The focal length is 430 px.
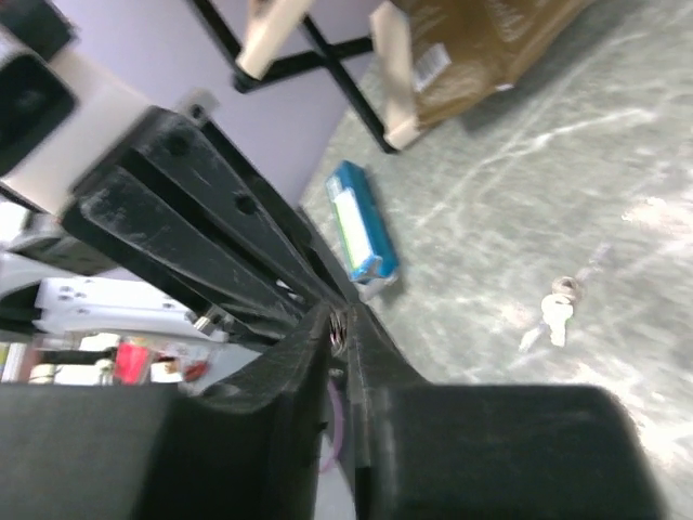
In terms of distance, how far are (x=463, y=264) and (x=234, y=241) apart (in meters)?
0.311

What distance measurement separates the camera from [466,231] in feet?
1.460

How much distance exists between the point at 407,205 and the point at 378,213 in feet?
0.157

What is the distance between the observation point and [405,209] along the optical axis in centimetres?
53.4

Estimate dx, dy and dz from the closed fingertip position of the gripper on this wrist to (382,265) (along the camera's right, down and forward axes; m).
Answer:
(0.039, -0.009, 0.352)

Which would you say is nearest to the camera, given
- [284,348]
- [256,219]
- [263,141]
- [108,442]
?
[108,442]

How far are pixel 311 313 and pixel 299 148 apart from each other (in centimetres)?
65.4

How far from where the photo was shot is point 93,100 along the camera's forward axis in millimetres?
153

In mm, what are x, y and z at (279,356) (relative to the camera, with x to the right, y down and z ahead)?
(-16, 22, 94)

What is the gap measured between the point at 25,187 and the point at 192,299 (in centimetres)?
8.0

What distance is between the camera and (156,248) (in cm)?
15.9

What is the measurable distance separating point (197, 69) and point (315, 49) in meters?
0.201

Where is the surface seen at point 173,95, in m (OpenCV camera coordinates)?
(-0.273, -0.245, 0.640)

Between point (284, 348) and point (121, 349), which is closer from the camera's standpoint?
point (284, 348)

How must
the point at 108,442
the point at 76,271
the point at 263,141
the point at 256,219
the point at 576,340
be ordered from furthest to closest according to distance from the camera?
the point at 263,141, the point at 576,340, the point at 76,271, the point at 256,219, the point at 108,442

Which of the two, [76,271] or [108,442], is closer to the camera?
[108,442]

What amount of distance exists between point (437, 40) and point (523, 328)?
1.036ft

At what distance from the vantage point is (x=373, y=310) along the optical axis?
53.3cm

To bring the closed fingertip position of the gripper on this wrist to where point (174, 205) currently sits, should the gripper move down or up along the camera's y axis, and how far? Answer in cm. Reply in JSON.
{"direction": "up", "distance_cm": 3.8}

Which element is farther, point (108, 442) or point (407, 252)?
point (407, 252)

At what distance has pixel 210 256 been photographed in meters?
0.167

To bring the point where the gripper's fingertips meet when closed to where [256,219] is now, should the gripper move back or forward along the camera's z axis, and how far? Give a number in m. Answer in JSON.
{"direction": "forward", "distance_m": 0.023}

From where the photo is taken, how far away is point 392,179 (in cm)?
57.1

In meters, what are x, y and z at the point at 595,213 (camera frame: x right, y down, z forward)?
(0.194, -0.035, 0.342)

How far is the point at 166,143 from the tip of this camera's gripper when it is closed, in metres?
0.088

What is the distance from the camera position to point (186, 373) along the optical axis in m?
1.014

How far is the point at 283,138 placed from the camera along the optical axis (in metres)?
0.741
